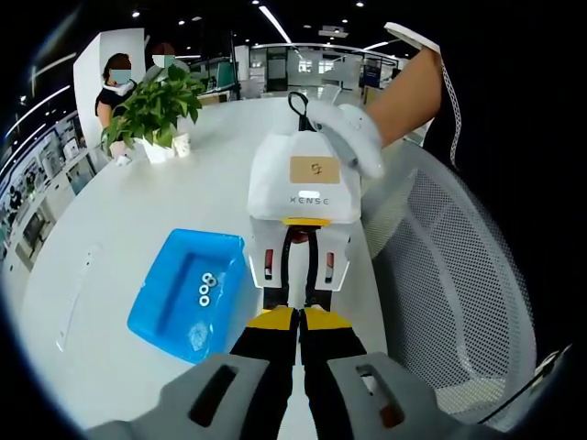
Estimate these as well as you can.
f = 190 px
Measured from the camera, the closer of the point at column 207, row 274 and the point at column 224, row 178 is the point at column 207, row 274.
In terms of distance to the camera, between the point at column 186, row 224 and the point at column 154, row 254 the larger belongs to the point at column 186, row 224.
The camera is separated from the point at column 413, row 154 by 26.3 centimetres.
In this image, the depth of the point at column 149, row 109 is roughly 35.5 centimetres.
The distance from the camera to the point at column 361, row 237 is 31.0 centimetres.
